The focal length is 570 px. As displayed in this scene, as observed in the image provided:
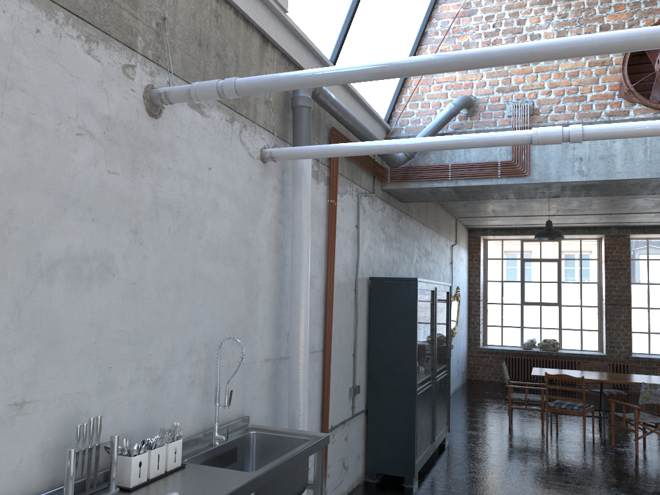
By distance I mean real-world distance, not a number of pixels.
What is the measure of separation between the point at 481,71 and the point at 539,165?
4.61 feet

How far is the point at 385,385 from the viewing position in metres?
6.45

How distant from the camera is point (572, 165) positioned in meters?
6.44

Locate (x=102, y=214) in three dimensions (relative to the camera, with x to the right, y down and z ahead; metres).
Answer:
(-1.09, -0.16, 2.72)

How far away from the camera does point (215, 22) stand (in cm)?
365

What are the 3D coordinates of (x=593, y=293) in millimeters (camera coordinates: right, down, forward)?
(6696, 1172, 14536)

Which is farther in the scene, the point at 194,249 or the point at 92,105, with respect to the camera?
the point at 194,249

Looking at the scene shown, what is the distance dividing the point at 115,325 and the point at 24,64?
124 centimetres

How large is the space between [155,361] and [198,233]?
2.66 ft

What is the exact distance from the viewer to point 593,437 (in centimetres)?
865

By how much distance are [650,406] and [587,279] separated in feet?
12.7

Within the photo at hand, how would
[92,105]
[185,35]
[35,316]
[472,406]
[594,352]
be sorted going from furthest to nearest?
[594,352] > [472,406] > [185,35] > [92,105] > [35,316]

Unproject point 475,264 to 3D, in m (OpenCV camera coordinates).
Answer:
(3.79, 0.44, 14.89)

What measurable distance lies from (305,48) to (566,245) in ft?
39.1

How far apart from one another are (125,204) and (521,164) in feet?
16.4

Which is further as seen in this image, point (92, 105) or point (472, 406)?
point (472, 406)

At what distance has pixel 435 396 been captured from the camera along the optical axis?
7371mm

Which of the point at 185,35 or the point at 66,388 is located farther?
the point at 185,35

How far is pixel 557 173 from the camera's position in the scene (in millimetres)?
6488

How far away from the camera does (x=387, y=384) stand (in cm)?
644

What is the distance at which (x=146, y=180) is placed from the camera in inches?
119

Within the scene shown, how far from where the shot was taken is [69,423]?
2531mm

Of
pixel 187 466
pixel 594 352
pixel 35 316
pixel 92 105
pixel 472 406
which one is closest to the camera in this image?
pixel 35 316
